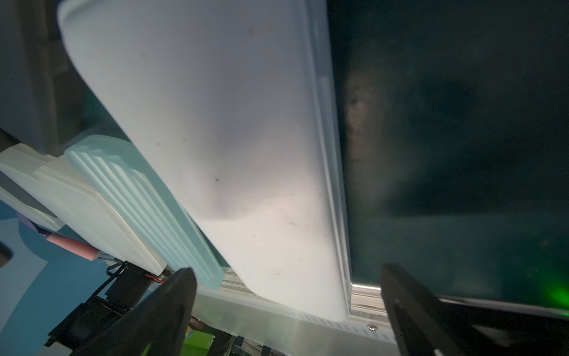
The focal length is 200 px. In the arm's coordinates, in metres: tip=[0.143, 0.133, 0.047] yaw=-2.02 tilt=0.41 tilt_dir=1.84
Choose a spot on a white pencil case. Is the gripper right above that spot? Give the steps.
White pencil case: pixel (230, 138)
Where the gripper would land: (294, 251)
Offset right in the image ≈ -0.025 m
Offset up in the image ≈ 0.062 m
Image right, in the arm's axes = (cos(yaw), sin(yaw)) = (cos(-2.02), sin(-2.02)) = (-0.434, -0.901)
Image up, in the arm's axes = (-sin(yaw), cos(yaw)) = (0.901, -0.434)
Move = offset right * image right + offset up * image up = -0.025 * (-0.434, -0.901) + 0.062 * (0.901, -0.434) = (0.067, -0.004) m
New position = tip + move = (0.143, 0.133) + (0.067, -0.004) = (0.210, 0.129) m
Distance to move = sqrt(0.067^2 + (-0.004)^2) = 0.067 m
Lined up (within 0.02 m)? 0.067 >= 0.02, so no
